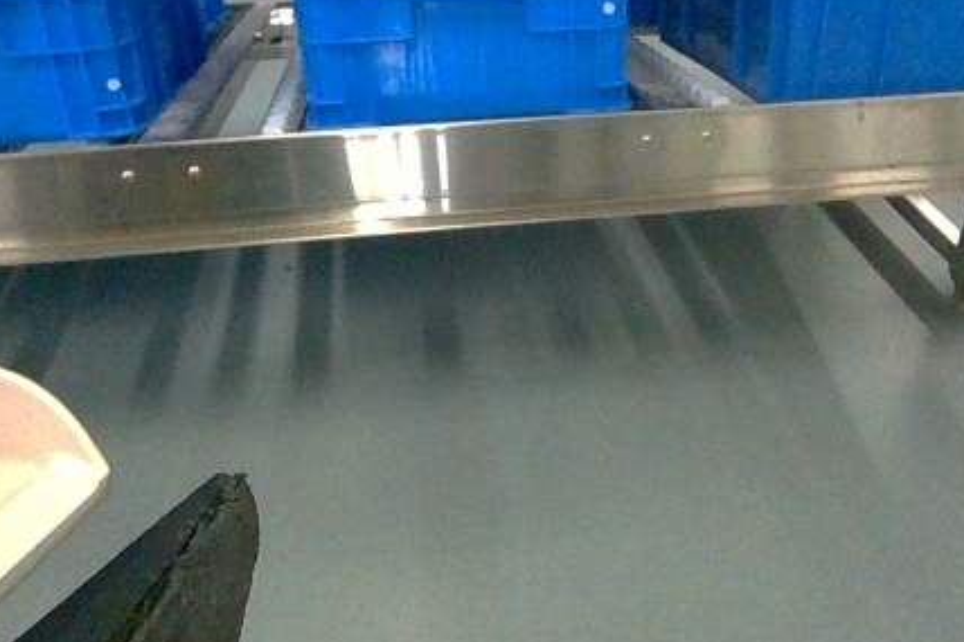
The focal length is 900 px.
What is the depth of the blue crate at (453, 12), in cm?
81.3
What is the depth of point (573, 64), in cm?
87.5
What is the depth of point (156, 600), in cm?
7.8
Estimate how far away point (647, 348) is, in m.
1.316
